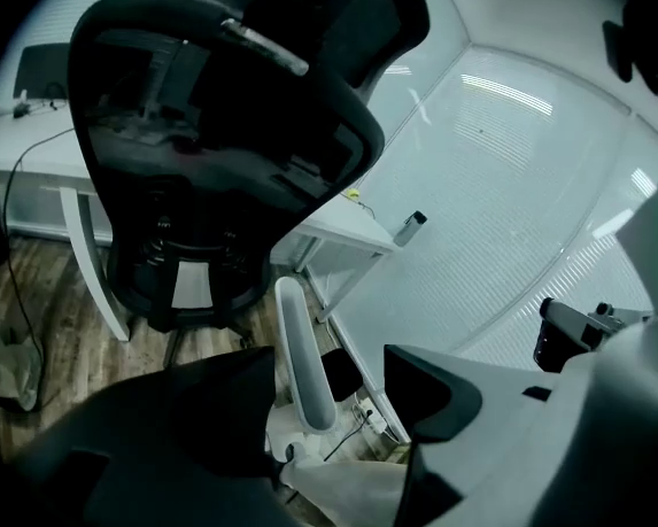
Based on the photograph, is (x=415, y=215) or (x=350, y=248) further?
(x=350, y=248)

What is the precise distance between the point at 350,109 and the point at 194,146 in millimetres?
225

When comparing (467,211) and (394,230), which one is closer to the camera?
(467,211)

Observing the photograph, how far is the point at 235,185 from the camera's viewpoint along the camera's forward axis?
0.920 feet

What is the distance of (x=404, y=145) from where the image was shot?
968mm

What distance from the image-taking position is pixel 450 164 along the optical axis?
752mm

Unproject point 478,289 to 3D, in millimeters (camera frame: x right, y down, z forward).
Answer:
(691, 125, 645)

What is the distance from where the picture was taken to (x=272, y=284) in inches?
48.14

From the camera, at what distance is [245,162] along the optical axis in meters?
0.239

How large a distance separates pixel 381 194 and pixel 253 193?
972 millimetres

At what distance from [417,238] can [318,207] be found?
2.360 ft

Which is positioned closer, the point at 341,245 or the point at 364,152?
the point at 364,152

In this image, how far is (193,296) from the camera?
1.200 ft

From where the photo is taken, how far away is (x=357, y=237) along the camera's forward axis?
24.57 inches

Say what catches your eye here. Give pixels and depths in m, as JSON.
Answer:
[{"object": "white desk", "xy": [340, 231], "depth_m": 0.558}, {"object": "black office chair", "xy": [219, 139], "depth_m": 0.189}]

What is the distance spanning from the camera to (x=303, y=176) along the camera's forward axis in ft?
0.980

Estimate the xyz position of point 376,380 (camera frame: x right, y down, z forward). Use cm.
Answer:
(29.4, 75.3, 96.5)

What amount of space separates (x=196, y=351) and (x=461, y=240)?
4.483 ft
